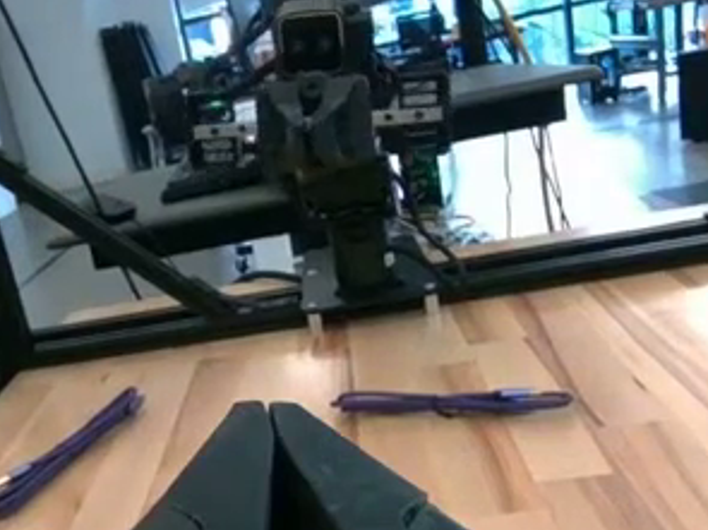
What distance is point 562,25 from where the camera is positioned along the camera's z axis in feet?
17.35

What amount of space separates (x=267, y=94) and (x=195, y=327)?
0.29 metres

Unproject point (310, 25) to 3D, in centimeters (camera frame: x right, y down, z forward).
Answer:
(-3.3, -17.0, 56.5)

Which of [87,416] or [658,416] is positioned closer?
[658,416]

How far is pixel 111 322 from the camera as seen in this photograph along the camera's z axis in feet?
2.57

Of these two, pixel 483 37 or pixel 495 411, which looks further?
pixel 483 37

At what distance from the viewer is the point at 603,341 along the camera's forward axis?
0.62 metres

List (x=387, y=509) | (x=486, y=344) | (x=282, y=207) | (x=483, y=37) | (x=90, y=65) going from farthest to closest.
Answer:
(x=90, y=65) > (x=483, y=37) > (x=282, y=207) > (x=486, y=344) > (x=387, y=509)

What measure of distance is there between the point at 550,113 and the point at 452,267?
0.42 meters

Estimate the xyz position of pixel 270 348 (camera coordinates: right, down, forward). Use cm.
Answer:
(-7.7, 7.6, 69.9)

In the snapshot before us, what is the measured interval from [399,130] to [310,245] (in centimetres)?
53.2

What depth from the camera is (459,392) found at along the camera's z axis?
22.61 inches

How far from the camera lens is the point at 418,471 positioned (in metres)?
0.48

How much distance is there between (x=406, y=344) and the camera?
670 mm

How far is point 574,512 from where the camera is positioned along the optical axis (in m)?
0.42

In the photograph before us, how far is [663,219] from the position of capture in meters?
0.84

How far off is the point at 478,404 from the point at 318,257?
1.148 feet

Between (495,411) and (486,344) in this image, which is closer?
(495,411)

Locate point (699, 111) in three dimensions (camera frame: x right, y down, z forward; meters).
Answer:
(1.948, -0.880, 4.995)

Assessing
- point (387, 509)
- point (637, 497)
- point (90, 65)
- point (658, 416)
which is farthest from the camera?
point (90, 65)

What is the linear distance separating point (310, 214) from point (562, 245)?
0.822 feet

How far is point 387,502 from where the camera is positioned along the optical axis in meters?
0.07

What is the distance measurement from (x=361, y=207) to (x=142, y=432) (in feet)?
0.94
